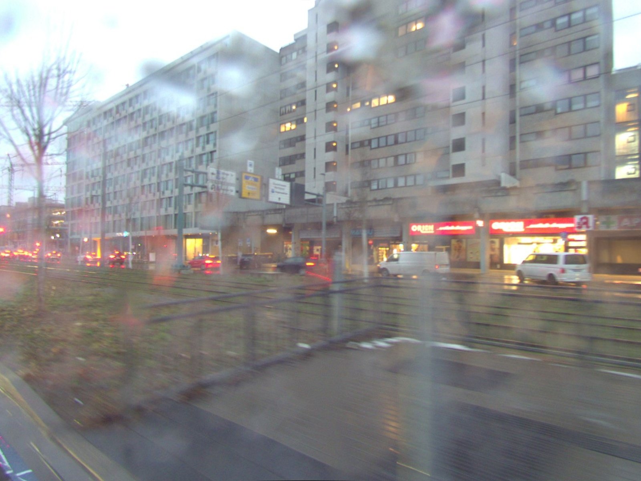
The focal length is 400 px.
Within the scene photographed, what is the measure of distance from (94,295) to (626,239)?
42.9 m

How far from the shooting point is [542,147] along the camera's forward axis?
136ft

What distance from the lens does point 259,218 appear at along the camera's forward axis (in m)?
49.1

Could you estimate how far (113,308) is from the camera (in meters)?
9.48

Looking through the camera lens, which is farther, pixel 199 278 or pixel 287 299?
pixel 199 278

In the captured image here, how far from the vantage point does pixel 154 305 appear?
10.1 metres

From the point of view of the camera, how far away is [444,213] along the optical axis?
112 ft

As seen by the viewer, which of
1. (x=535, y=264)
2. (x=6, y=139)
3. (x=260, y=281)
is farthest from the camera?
(x=535, y=264)

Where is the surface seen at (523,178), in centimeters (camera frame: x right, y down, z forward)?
(2119, -625, 4245)

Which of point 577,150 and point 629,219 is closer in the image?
point 629,219

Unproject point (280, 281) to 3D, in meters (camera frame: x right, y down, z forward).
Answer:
(-2.01, 1.98, 19.97)

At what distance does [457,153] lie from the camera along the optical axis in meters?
44.5

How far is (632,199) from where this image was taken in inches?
1041

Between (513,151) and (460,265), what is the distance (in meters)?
13.9

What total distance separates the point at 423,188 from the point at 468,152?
7.37m

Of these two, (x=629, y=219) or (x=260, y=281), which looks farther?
(x=629, y=219)

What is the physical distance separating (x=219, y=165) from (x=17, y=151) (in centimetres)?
1942

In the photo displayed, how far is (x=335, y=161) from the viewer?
55.8m

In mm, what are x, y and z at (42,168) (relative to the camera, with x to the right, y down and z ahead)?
(-5906, -1476, 8314)

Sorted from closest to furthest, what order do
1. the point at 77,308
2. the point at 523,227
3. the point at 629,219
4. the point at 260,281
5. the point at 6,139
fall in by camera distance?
the point at 6,139 < the point at 77,308 < the point at 260,281 < the point at 629,219 < the point at 523,227

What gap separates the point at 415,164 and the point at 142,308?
4516 centimetres

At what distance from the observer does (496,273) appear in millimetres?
34062

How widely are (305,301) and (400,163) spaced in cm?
4308
